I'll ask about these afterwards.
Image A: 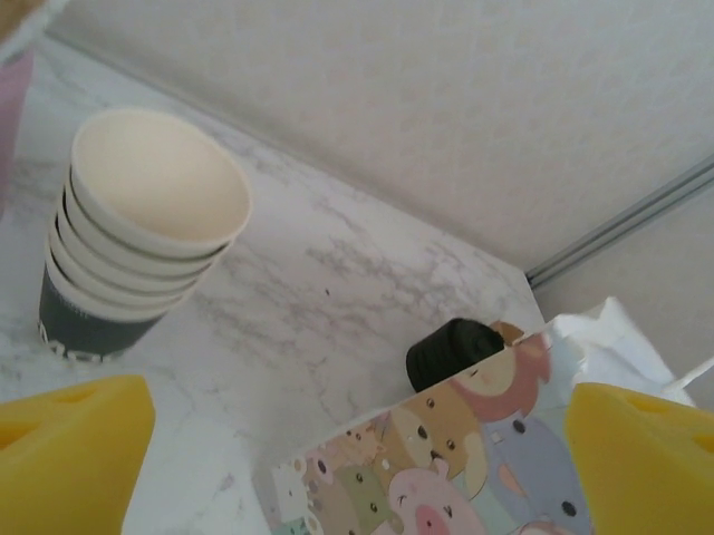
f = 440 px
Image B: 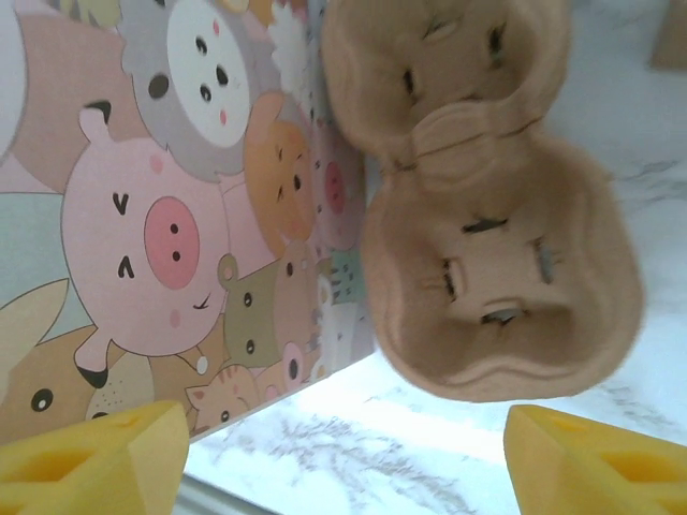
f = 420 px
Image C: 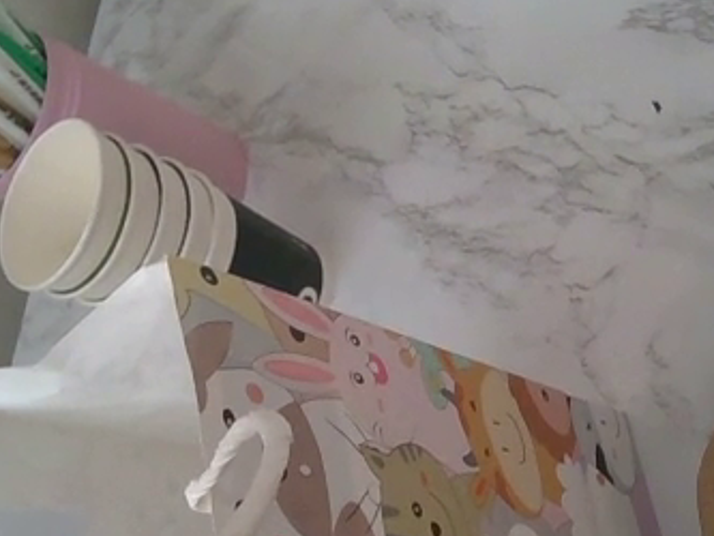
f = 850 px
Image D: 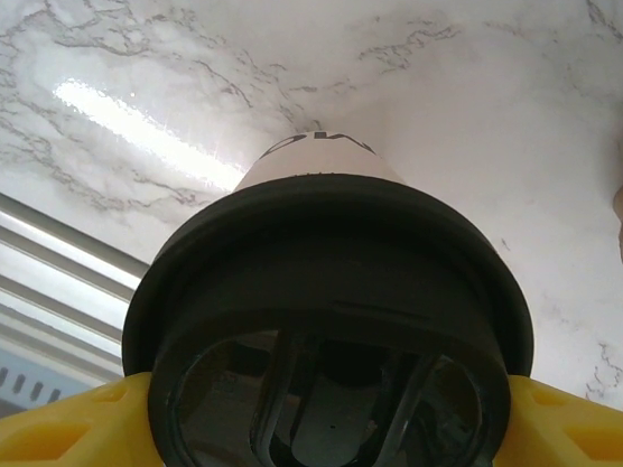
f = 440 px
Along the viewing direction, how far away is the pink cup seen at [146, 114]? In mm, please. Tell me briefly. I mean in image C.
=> 572 mm.
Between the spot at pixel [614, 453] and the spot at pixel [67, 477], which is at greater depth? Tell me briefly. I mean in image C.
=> Probably the spot at pixel [614, 453].
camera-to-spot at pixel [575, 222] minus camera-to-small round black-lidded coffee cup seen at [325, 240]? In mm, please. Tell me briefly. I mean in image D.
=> I'd say 142 mm.
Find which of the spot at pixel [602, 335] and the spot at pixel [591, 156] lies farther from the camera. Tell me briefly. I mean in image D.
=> That would be the spot at pixel [602, 335].
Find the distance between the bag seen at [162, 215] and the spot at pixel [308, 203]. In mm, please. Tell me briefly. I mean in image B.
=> Roughly 85 mm.
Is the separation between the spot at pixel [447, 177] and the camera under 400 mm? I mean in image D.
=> yes
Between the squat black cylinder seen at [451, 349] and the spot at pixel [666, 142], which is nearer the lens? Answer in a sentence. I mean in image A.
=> The squat black cylinder seen at [451, 349] is the nearer one.
